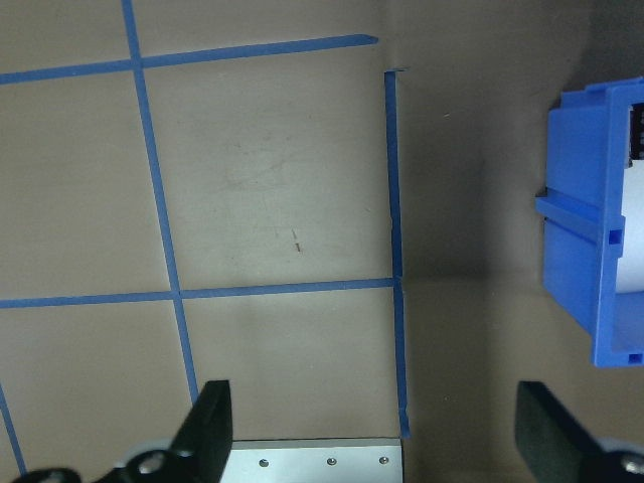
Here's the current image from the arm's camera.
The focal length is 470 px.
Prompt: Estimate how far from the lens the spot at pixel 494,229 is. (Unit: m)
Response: Its depth is about 0.464 metres.

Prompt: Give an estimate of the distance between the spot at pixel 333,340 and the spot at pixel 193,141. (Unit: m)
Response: I'd say 0.255 metres.

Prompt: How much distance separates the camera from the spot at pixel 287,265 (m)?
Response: Roughly 0.490 metres.

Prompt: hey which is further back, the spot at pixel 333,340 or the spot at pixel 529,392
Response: The spot at pixel 333,340, I'd say.

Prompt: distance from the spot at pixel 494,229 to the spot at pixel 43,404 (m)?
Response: My estimate is 0.557 metres.

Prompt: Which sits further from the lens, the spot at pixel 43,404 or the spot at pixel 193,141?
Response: The farther one is the spot at pixel 43,404.

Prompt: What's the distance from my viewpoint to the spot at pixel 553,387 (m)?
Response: Around 0.504 metres.

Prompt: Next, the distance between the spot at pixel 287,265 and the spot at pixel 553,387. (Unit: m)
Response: roughly 0.318 metres

